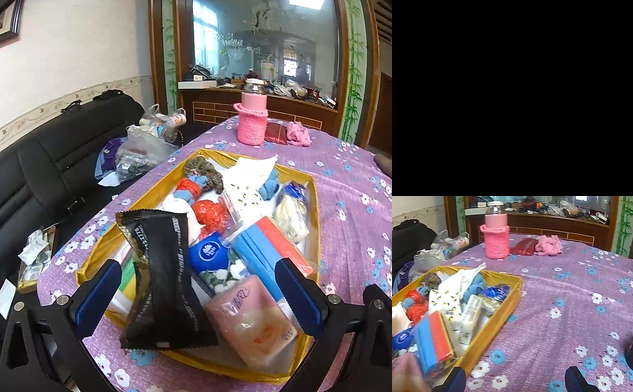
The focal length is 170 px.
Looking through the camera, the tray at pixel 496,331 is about 24 cm away.
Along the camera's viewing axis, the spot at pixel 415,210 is 130 cm out.
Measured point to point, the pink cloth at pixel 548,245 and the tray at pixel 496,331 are 42 cm apart.
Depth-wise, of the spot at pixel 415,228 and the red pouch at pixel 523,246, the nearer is the red pouch at pixel 523,246.
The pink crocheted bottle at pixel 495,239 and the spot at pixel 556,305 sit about 29 cm from each other.
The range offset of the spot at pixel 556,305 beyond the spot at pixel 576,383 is 23 cm.
